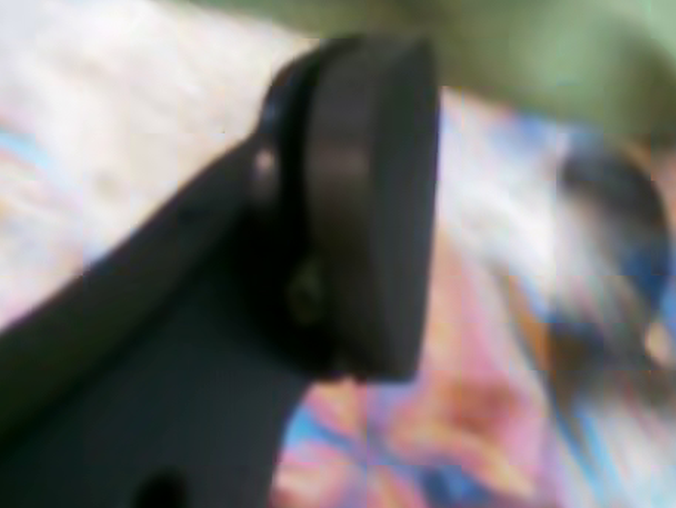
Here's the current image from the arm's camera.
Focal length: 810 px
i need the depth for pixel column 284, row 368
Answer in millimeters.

around 100 millimeters

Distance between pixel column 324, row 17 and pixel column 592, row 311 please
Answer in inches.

around 3.6 inches

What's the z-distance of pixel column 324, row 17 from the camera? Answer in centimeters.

around 19.3 centimeters

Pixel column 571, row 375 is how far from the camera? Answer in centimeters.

around 18.4 centimeters

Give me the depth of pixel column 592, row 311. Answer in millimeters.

around 179 millimeters

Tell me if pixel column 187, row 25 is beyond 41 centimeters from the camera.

no

